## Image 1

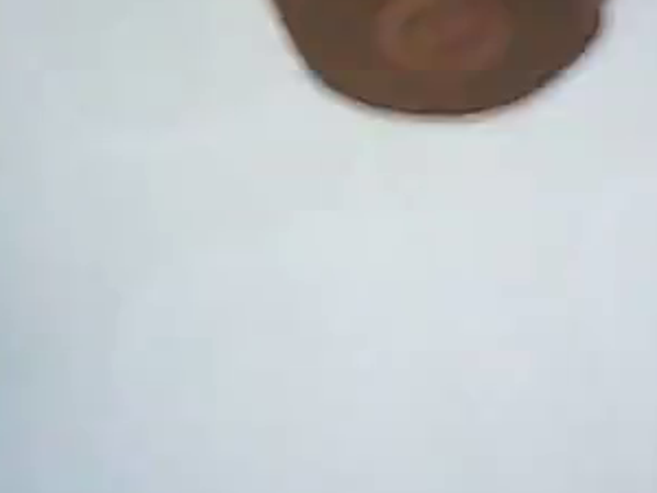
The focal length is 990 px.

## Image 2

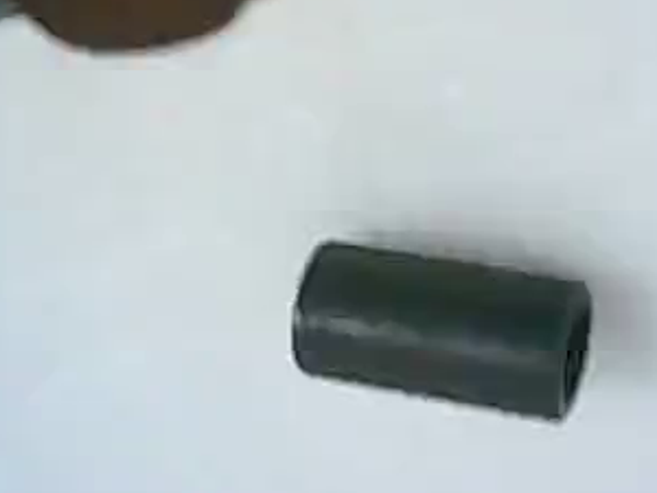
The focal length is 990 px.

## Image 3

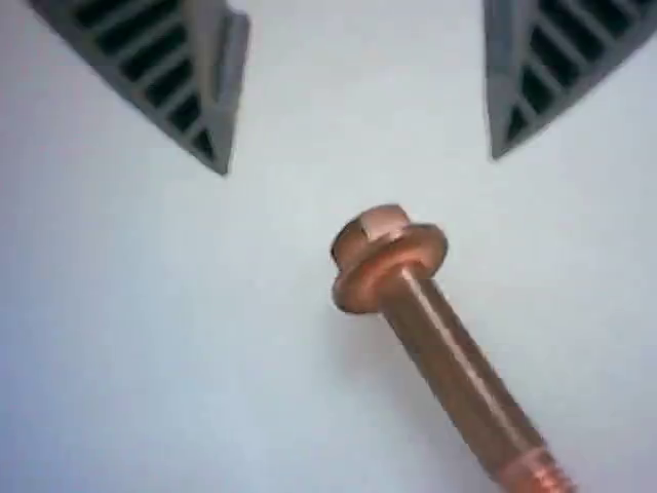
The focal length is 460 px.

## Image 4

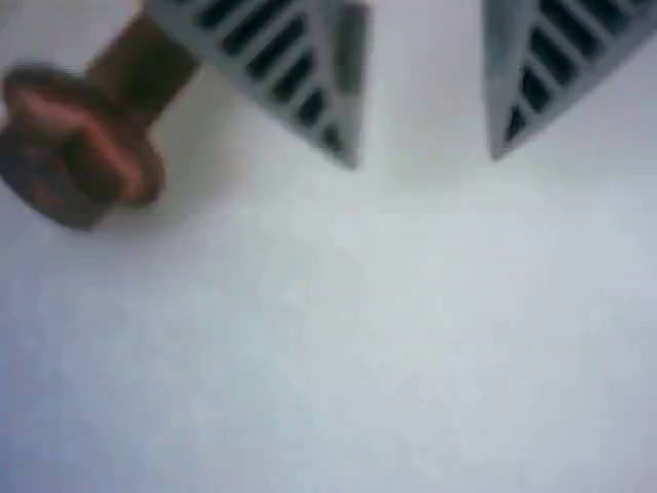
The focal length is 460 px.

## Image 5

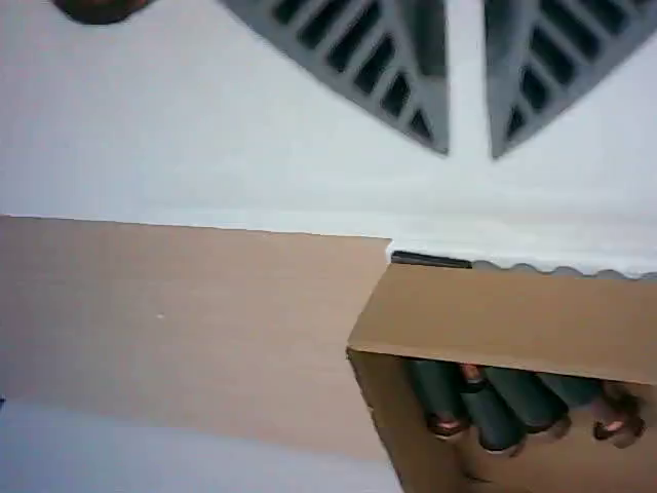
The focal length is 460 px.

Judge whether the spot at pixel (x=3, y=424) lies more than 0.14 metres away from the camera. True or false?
True
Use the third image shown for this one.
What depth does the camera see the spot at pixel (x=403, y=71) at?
About 0.173 metres
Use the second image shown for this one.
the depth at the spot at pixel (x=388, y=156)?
About 0.294 metres
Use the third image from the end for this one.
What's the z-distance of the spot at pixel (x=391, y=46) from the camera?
About 0.170 metres
